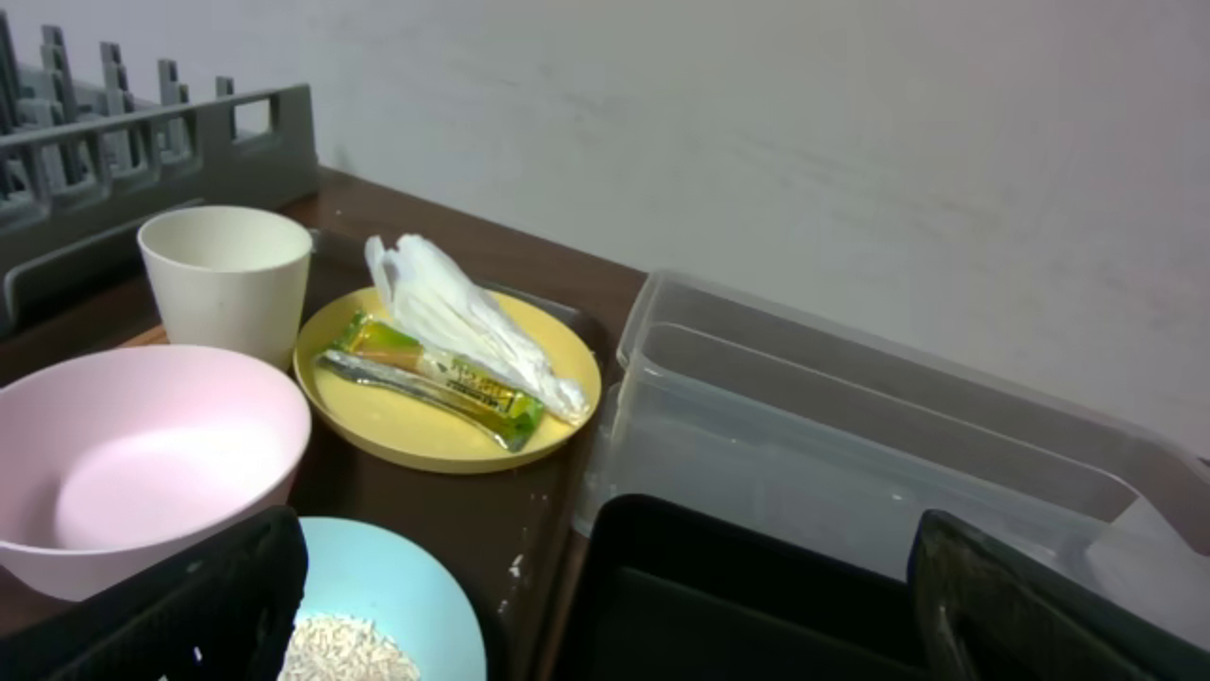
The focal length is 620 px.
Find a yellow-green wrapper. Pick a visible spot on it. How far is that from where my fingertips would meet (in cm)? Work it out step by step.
Where the fingertips would meet: at (598, 563), depth ≈ 9.5 cm
Yellow-green wrapper: at (375, 356), depth ≈ 36.8 cm
Forward = object depth - fingertip depth = 36.8 - 9.5 = 27.3 cm
Right of the fingertips ≈ -13.4 cm
Down from the fingertips ≈ -2.4 cm
Distance = sqrt(forward^2 + right^2 + down^2) = sqrt(27.3^2 + (-13.4)^2 + (-2.4)^2) = 30.5 cm
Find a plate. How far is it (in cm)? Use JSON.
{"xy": [392, 426], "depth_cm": 34.5}
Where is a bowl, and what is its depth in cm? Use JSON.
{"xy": [157, 432], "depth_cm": 28.9}
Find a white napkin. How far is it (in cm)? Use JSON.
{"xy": [447, 313], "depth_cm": 41.6}
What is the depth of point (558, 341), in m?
0.440
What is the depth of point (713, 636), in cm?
28.3
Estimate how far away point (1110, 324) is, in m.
0.538
